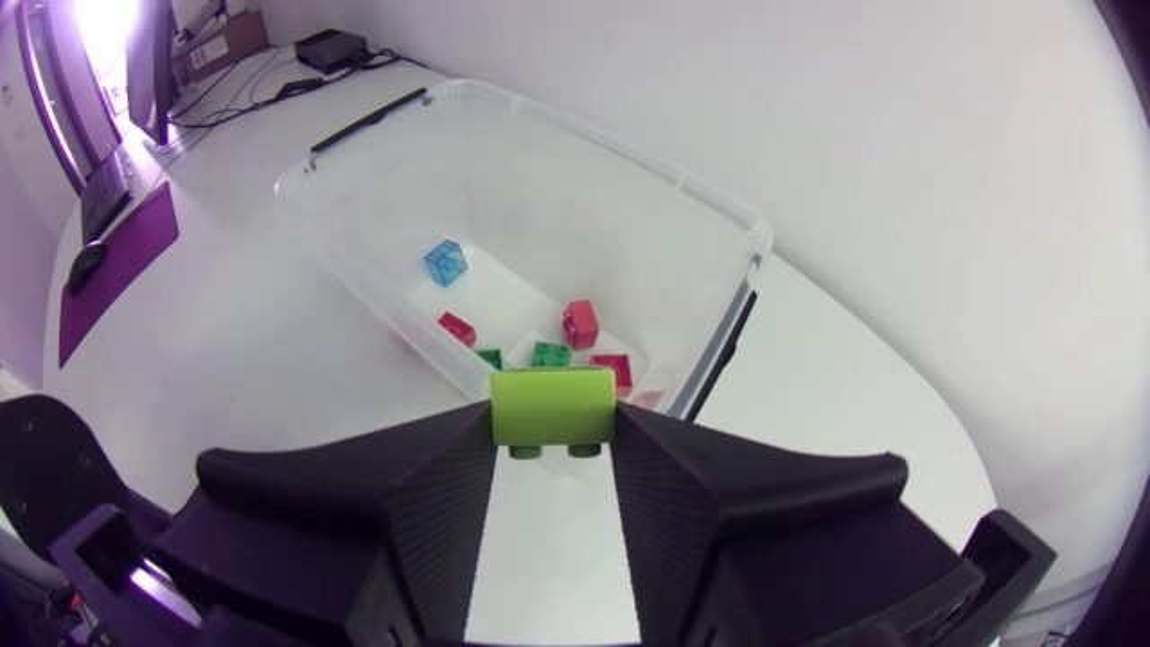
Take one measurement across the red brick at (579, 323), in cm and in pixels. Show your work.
Actual span ≈ 4.4 cm
Opposite edges: (574, 300), (586, 349)
Span in pixels = √((586 - 574)² + (349 - 300)²) = 50 px
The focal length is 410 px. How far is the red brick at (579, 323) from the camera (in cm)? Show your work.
Depth = focal length × actual span / span in pixels = 410 × 4.4 / 50 = 36.1 cm
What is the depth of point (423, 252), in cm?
37.9
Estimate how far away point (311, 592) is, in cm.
2.7
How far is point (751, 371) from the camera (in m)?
0.365
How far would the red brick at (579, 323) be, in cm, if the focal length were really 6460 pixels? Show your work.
Depth = focal length × actual span / span in pixels = 6460 × 4.4 / 50 = 568.5 cm
